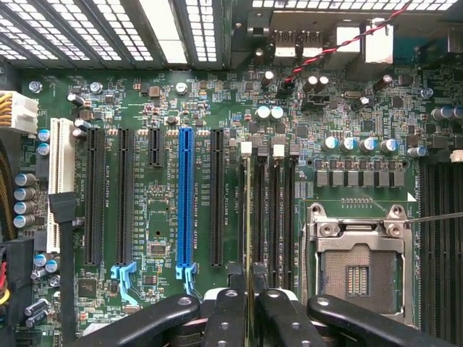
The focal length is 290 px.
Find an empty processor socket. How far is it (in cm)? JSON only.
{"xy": [358, 267], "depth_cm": 19.2}
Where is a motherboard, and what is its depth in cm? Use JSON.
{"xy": [158, 109], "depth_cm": 19.6}
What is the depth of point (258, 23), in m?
0.170
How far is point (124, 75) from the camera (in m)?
0.197
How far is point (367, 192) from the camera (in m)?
0.196
